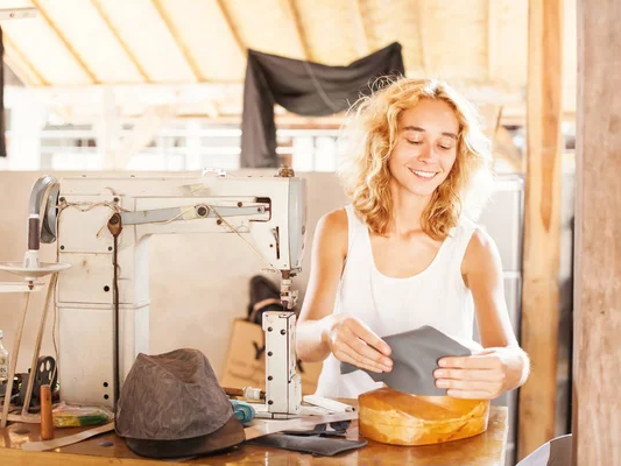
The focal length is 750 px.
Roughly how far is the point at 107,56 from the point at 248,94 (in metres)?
0.76

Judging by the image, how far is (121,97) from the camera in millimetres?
3815

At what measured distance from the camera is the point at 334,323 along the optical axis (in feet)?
5.46

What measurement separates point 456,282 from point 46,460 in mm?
1219

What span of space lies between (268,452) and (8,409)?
2.07 feet

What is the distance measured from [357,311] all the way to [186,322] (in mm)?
1657

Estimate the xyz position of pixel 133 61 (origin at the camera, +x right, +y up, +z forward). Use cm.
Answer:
(-89, 86, 376)

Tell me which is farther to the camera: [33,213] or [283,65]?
[283,65]

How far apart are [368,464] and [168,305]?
2451 mm

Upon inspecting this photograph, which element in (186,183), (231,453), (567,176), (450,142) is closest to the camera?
(231,453)

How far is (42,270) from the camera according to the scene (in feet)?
5.18

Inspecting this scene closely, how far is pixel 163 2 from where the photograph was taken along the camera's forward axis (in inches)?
144

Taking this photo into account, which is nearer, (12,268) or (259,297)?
(12,268)

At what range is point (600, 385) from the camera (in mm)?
1253

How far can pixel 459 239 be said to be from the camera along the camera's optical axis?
2.18m

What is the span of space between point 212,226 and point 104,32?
93.3 inches

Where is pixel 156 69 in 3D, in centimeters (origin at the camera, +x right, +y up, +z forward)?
(-77, 82, 376)

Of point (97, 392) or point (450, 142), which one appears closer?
point (97, 392)

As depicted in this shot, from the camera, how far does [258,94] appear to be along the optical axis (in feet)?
12.0

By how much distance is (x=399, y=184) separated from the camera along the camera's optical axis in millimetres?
2212

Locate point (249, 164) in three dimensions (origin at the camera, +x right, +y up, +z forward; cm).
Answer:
(-29, 33, 363)

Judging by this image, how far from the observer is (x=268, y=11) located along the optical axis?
360 centimetres

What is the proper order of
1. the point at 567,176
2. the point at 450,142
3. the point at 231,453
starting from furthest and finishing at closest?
1. the point at 567,176
2. the point at 450,142
3. the point at 231,453
